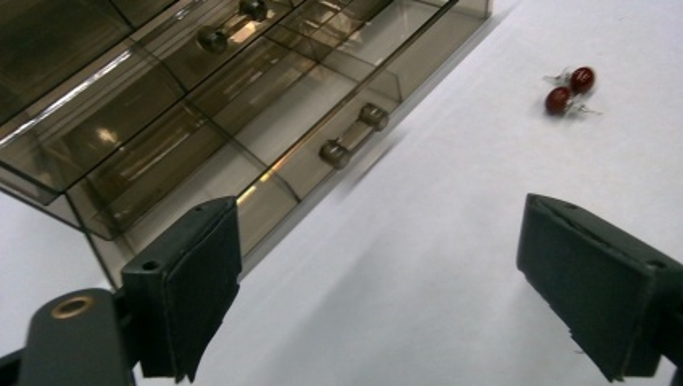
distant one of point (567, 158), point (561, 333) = point (567, 158)
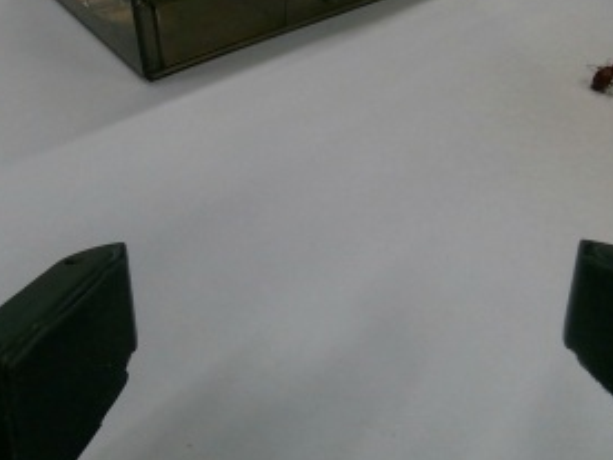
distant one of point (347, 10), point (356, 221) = point (347, 10)
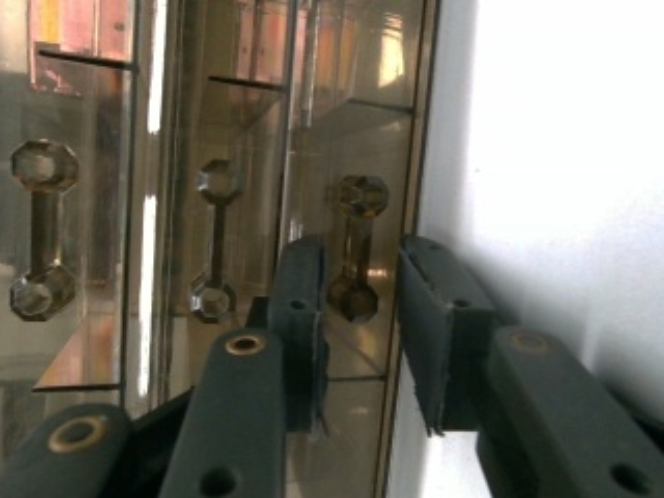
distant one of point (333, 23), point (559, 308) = point (333, 23)
